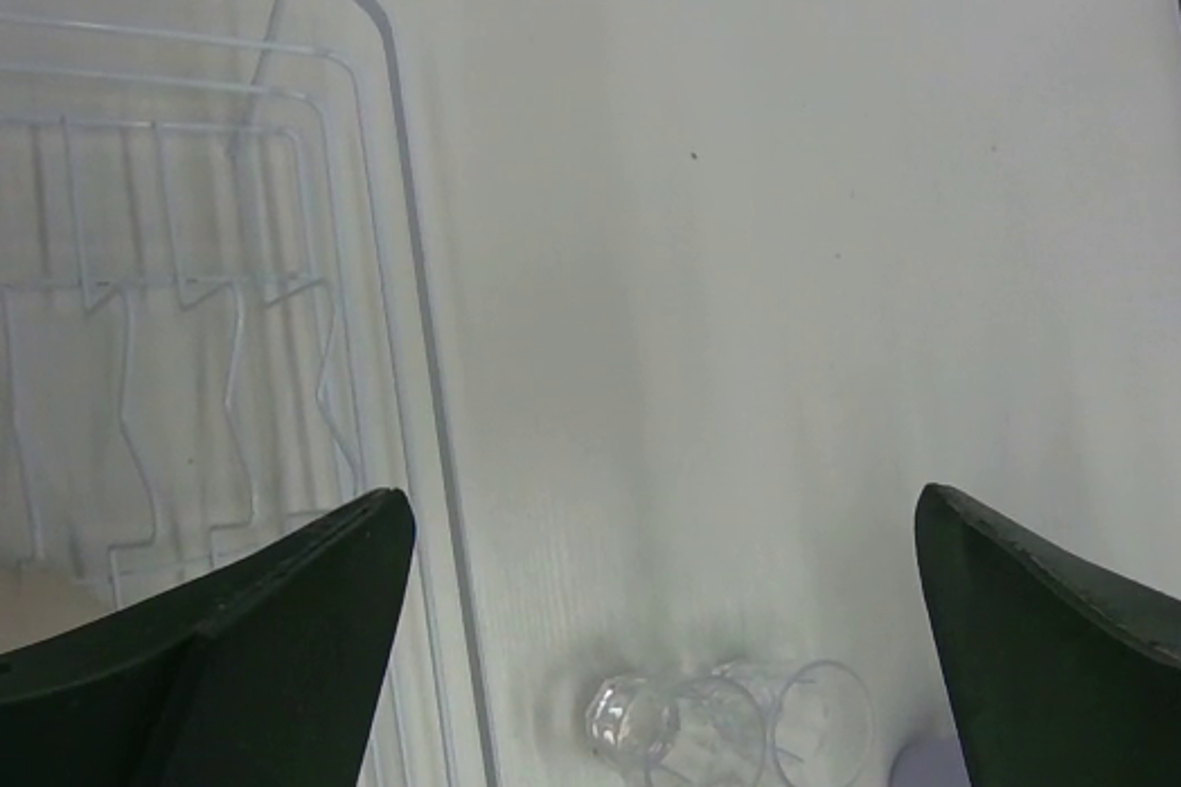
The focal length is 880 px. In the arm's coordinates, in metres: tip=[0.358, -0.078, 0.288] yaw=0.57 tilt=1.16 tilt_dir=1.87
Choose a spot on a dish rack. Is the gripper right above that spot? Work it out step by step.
Dish rack: at (179, 350)
Spot straight below the gripper: (339, 555)
Error right in the picture ~ -0.070 m
Error up in the picture ~ 0.079 m
Picture right, in the arm's axes = (cos(yaw), sin(yaw)) = (cos(0.57), sin(0.57)) = (0.842, 0.540)
Picture up, in the arm's axes = (-sin(yaw), cos(yaw)) = (-0.540, 0.842)
Move = error right * picture right + error up * picture up = -0.070 * (0.842, 0.540) + 0.079 * (-0.540, 0.842) = (-0.102, 0.029) m
Goal = tip + move = (0.358, -0.078) + (-0.102, 0.029) = (0.256, -0.049) m
Distance to move = sqrt((-0.102)**2 + 0.029**2) = 0.106 m
Lined up (within 0.02 m)? 0.106 >= 0.02, so no
